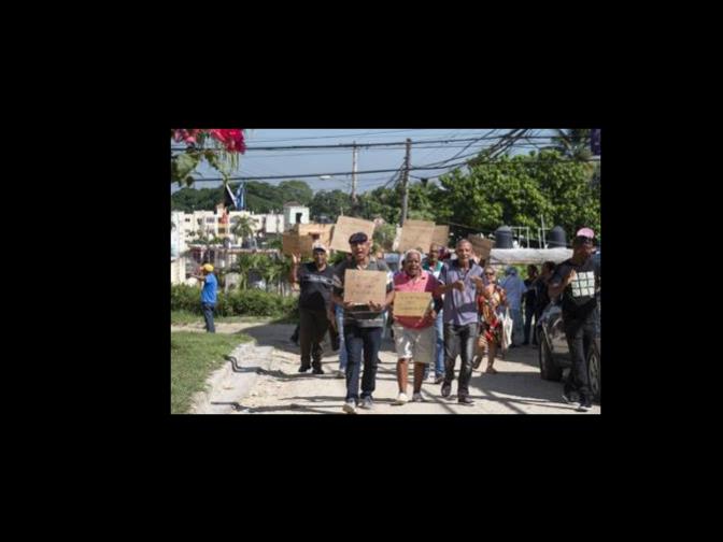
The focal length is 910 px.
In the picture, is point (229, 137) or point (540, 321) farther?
point (540, 321)

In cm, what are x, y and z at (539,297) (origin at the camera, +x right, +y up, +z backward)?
(272, -40, -1391)

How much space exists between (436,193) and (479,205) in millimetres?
3901

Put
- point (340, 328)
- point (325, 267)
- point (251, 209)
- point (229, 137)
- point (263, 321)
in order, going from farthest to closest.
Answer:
1. point (251, 209)
2. point (263, 321)
3. point (340, 328)
4. point (325, 267)
5. point (229, 137)

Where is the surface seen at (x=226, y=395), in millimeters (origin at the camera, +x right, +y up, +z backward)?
(-1432, -1318, -9730)

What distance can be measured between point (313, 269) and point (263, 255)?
67.6ft

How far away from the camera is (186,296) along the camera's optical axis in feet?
77.8

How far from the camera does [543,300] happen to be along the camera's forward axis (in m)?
13.5

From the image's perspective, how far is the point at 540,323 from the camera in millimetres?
10191

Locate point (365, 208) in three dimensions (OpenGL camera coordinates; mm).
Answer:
(197, 3296, -47825)

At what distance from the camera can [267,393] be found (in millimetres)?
9985

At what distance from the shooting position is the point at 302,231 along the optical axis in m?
12.1

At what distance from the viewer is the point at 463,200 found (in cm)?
3964

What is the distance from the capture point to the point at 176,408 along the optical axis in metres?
8.06

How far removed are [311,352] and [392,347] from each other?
10.4 ft

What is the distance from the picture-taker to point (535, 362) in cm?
1291

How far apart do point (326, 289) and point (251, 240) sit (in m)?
54.7

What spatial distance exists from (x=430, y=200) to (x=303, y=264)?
106 feet

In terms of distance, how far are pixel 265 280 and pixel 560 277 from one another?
70.8 feet

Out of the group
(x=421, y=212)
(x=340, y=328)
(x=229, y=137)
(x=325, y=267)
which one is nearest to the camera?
(x=229, y=137)

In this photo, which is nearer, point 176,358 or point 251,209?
point 176,358

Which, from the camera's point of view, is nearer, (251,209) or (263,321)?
(263,321)

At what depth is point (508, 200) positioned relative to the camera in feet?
128
